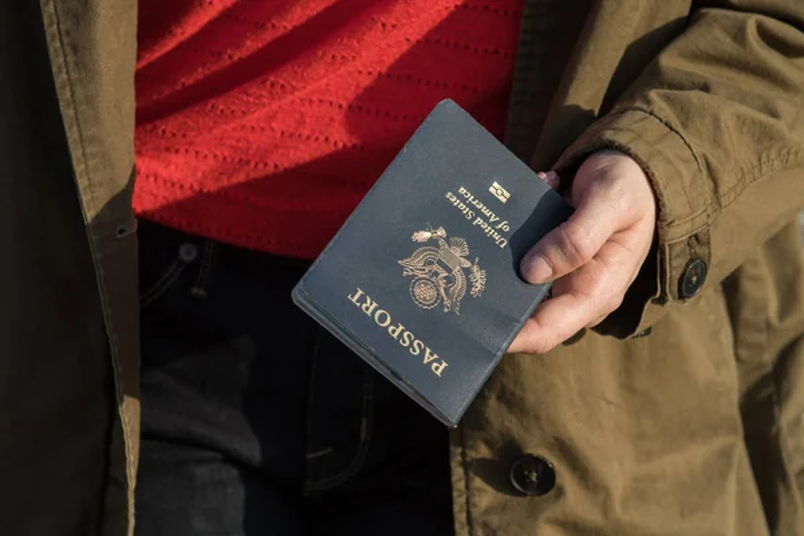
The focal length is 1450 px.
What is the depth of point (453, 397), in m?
0.66
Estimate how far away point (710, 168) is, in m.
0.72
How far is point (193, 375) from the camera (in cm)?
85.4
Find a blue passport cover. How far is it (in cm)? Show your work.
Position in the image: (437, 261)
Edges: (391, 379), (485, 130)
Size in the image = sqrt((485 - 391)^2 + (379 - 130)^2) = 266 px
Real size ≈ 12.3 cm
Distance from the camera = focal length * real size / size in the image = 1450 * 12.3 / 266 = 67.0 cm
